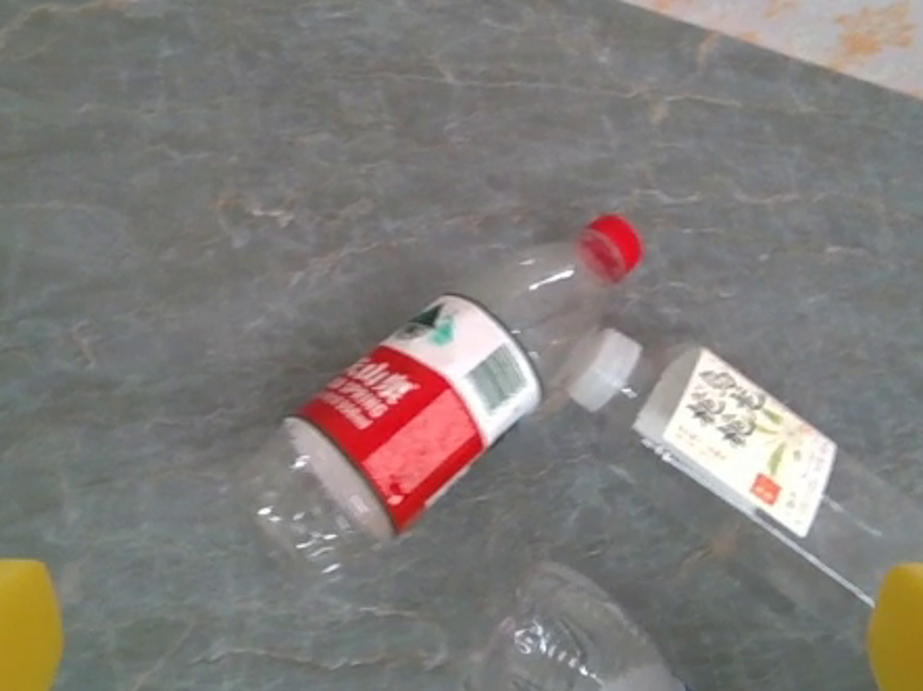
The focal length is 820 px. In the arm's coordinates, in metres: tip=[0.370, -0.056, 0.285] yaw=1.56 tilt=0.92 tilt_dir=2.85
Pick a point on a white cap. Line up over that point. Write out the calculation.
White cap: at (609, 356)
Spot straight below the gripper: (239, 644)
Gap right in the image ≈ 0.153 m
Gap up in the image ≈ 0.126 m
Image right, in the arm's axes = (cos(yaw), sin(yaw)) = (cos(1.56), sin(1.56)) = (0.011, 1.000)
Image up, in the arm's axes = (-sin(yaw), cos(yaw)) = (-1.000, 0.011)
Move = gap right * image right + gap up * image up = 0.153 * (0.011, 1.000) + 0.126 * (-1.000, 0.011) = (-0.124, 0.154) m
Target = tip + move = (0.370, -0.056) + (-0.124, 0.154) = (0.246, 0.098) m
Length of the move = sqrt((-0.124)^2 + 0.154^2) = 0.198 m
Lined up before moving (within 0.02 m)? 0.198 >= 0.02, so no
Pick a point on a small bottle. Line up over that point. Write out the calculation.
Small bottle: at (709, 421)
Spot straight below the gripper: (239, 644)
Gap right in the image ≈ 0.198 m
Gap up in the image ≈ 0.096 m
Image right, in the arm's axes = (cos(yaw), sin(yaw)) = (cos(1.56), sin(1.56)) = (0.011, 1.000)
Image up, in the arm's axes = (-sin(yaw), cos(yaw)) = (-1.000, 0.011)
Move = gap right * image right + gap up * image up = 0.198 * (0.011, 1.000) + 0.096 * (-1.000, 0.011) = (-0.094, 0.199) m
Target = tip + move = (0.370, -0.056) + (-0.094, 0.199) = (0.276, 0.143) m
Length of the move = sqrt((-0.094)^2 + 0.199^2) = 0.220 m
Lined up before moving (within 0.02 m)? 0.220 >= 0.02, so no
